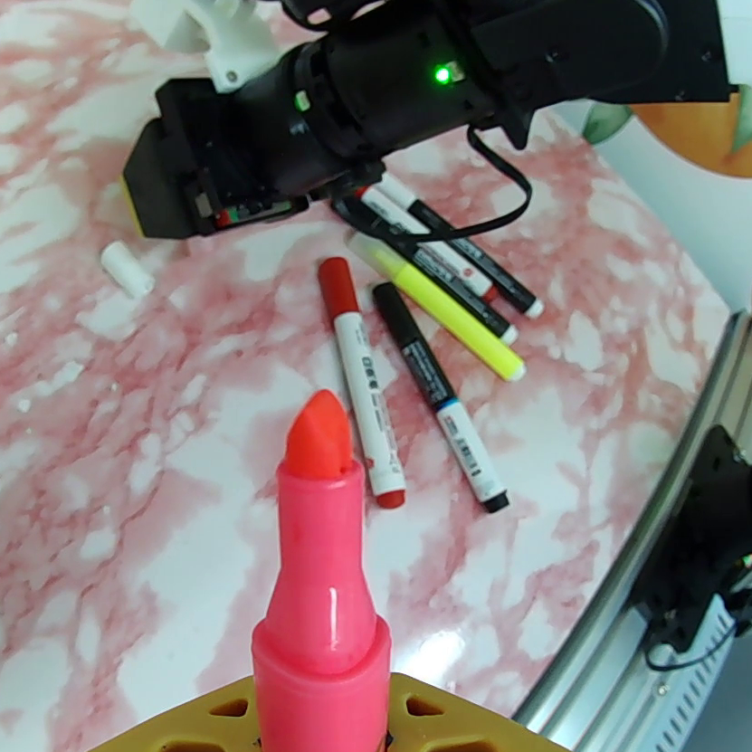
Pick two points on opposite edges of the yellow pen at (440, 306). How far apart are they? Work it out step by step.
Real size ≈ 13.4 cm
Edges: (356, 234), (522, 376)
Size in pixels = √((522 − 356)² + (376 − 234)²) = 218 px
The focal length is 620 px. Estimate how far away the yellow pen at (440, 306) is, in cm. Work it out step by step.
Depth = focal length × real size ÷ size in pixels = 620 × 13.4 ÷ 218 = 38.1 cm
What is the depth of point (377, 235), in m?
0.369
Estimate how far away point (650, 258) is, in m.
0.500
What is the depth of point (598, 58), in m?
0.141
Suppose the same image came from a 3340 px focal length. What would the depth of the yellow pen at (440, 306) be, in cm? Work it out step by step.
Depth = focal length × real size ÷ size in pixels = 3340 × 13.4 ÷ 218 = 205.3 cm
